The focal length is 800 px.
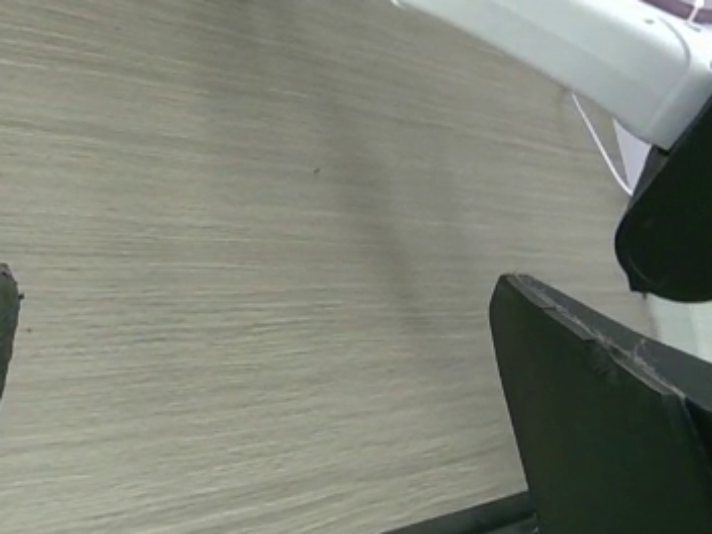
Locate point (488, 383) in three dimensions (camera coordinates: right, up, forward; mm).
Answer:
(96, -84, 605)

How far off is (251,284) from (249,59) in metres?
0.148

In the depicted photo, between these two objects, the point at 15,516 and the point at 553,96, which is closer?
the point at 15,516

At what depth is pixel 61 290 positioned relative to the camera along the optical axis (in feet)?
1.222

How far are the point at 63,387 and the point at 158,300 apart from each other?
0.070 metres

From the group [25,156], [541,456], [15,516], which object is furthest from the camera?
[25,156]

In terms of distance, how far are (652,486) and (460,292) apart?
20.15 inches

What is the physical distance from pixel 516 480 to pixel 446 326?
0.124 meters

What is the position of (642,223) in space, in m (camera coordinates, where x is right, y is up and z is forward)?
(0.140, 0.022, 0.405)

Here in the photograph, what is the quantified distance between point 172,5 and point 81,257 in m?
0.174

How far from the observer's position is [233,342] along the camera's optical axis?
44.2cm

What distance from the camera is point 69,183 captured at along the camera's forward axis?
38.6cm

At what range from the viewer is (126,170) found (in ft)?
1.356

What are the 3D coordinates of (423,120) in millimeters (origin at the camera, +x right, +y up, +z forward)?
(52, 115, 623)

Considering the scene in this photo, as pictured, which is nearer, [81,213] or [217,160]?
[81,213]

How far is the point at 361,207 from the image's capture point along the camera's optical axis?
0.545 m

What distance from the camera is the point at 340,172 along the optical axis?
53.9 centimetres

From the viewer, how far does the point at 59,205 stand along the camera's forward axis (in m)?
0.380

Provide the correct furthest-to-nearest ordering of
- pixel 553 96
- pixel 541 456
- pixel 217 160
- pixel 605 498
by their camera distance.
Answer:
pixel 553 96, pixel 217 160, pixel 541 456, pixel 605 498

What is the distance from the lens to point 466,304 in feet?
1.992

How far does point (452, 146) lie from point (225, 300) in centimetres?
27.4

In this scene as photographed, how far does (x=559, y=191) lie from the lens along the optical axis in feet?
2.471

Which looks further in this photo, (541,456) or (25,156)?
(25,156)
